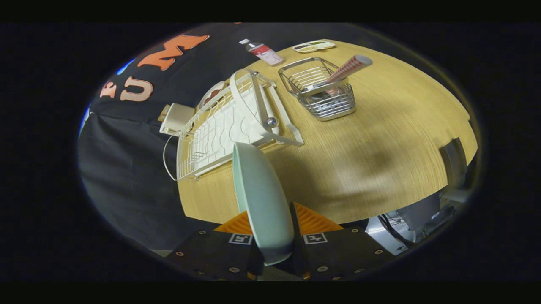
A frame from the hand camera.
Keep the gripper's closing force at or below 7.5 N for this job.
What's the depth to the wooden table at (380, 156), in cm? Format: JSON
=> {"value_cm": 16.8}
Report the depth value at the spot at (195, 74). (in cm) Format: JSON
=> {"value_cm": 49.1}
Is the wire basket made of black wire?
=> No, it's silver-coloured.
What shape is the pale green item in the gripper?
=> It looks like a long, narrow oval from this angle.
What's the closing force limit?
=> The closing force limit is 7.5 N.
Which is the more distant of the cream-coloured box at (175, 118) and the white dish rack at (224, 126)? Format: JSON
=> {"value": "cream-coloured box"}
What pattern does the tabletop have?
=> The tabletop has a light wood-grain pattern.
